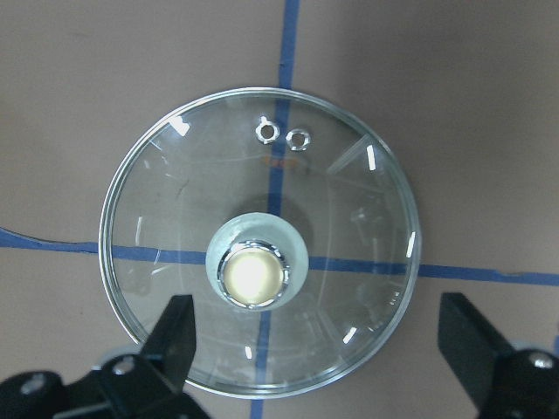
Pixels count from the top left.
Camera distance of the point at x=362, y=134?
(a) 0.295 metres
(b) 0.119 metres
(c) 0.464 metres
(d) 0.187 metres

(a) 0.295 metres

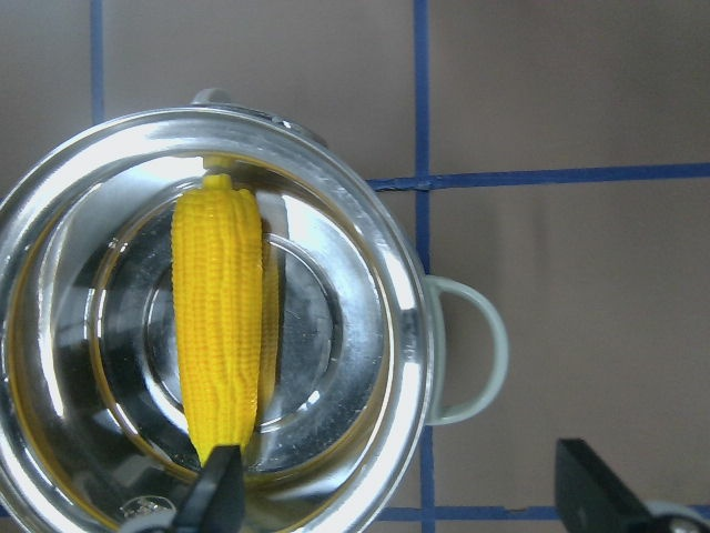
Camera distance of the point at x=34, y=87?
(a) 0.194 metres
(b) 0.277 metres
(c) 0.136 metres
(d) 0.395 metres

(d) 0.395 metres

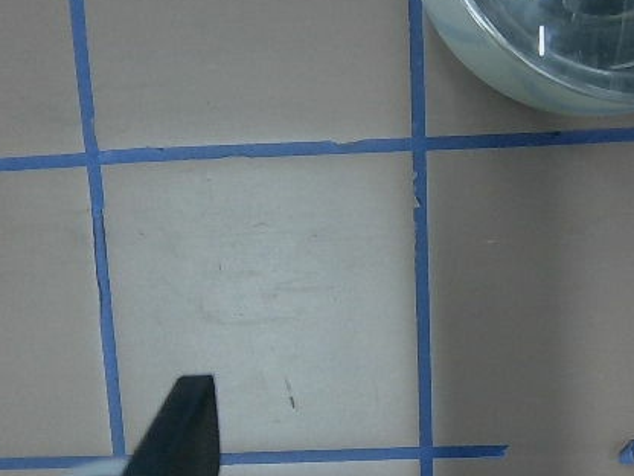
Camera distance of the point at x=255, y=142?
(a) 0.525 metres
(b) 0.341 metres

(a) 0.525 metres

